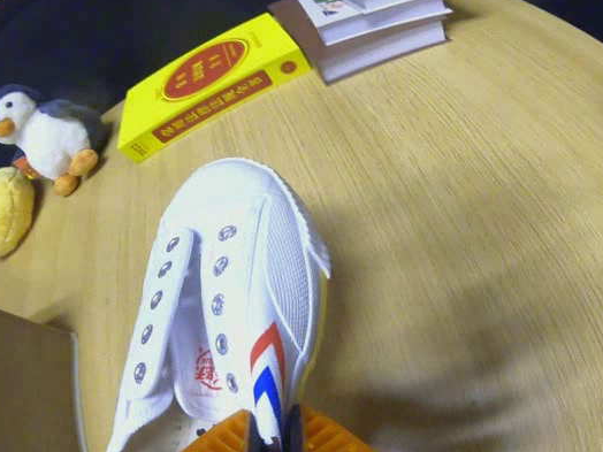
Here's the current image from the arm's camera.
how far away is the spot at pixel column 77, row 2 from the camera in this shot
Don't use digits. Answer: Four hundred forty-four millimetres
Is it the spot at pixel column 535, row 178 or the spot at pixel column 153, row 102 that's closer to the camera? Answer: The spot at pixel column 535, row 178
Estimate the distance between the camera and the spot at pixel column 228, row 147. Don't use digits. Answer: Three hundred eighty-six millimetres
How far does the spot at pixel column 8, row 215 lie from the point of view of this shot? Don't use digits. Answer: Four hundred sixty-eight millimetres
